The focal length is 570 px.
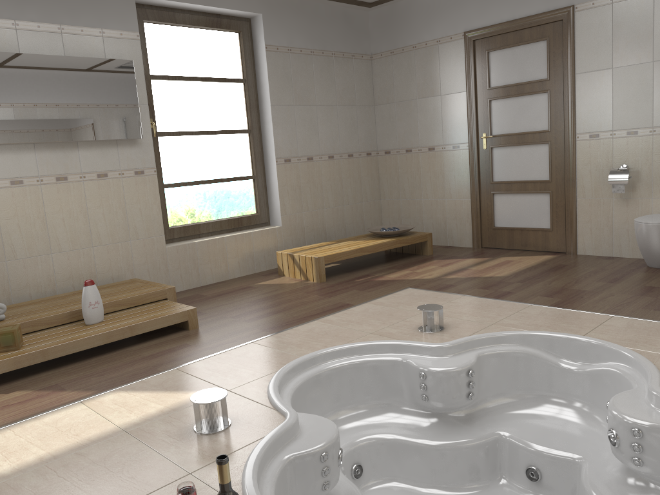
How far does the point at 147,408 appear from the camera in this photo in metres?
2.54

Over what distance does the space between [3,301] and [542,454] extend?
356cm

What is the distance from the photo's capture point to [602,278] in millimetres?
4196

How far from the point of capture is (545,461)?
8.81ft

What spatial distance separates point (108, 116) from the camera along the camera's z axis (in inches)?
170

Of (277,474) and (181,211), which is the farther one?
(181,211)

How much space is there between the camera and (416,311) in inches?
147

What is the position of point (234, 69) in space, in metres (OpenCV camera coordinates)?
(-0.90, -1.69, 5.41)

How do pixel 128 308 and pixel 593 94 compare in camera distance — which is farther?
pixel 593 94

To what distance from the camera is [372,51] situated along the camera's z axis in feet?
21.0

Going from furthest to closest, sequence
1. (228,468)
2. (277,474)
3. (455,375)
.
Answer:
1. (455,375)
2. (277,474)
3. (228,468)

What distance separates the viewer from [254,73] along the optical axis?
5.56m

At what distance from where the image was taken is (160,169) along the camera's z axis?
4.90 meters

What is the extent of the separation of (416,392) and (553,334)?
0.80 metres

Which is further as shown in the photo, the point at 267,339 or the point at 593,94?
the point at 593,94

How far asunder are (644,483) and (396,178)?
15.0 ft

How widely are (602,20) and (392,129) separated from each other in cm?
236

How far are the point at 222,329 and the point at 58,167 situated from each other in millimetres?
1767

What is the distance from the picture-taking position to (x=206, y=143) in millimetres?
5240

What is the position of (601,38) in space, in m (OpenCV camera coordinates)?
(2.23, -1.71, 4.70)

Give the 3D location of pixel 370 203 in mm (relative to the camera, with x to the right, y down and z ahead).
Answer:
(463, -500, 6563)

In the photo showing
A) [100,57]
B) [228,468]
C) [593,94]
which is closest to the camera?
[228,468]

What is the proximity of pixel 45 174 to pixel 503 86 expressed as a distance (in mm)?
4017
